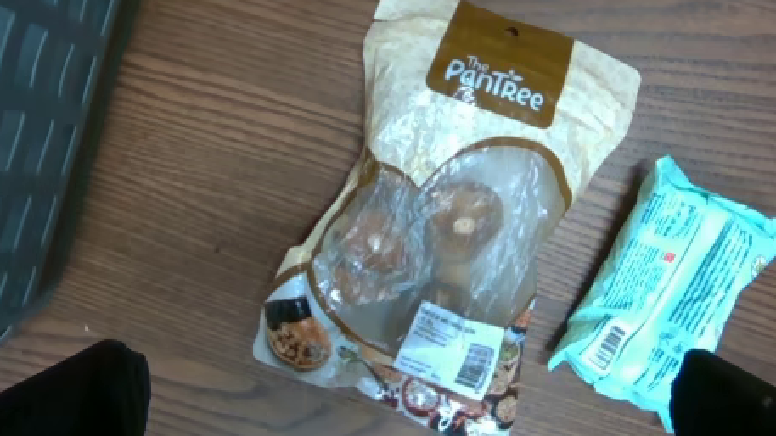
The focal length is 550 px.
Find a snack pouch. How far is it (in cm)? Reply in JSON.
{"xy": [498, 102], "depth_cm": 28.4}
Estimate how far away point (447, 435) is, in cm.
28.5
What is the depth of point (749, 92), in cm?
31.5
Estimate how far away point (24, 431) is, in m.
0.069
